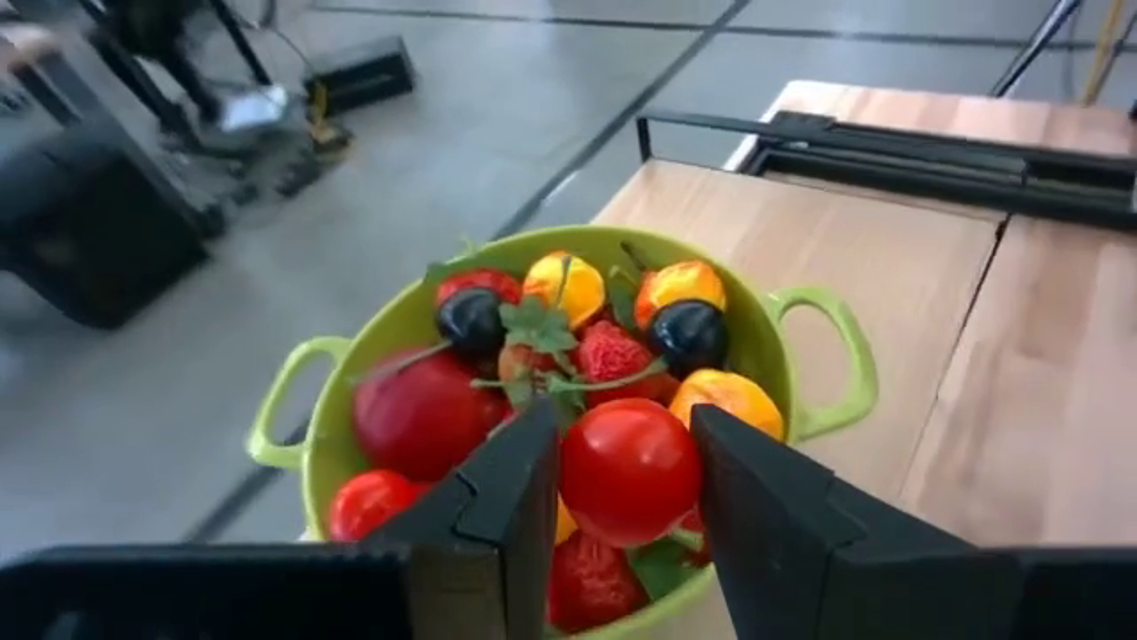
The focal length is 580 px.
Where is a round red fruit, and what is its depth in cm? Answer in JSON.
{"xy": [629, 454], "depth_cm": 9.1}
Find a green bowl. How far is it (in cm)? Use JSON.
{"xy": [325, 456], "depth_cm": 17.8}
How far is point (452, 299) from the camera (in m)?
0.191
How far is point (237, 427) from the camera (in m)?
1.742
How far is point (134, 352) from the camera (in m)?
2.089
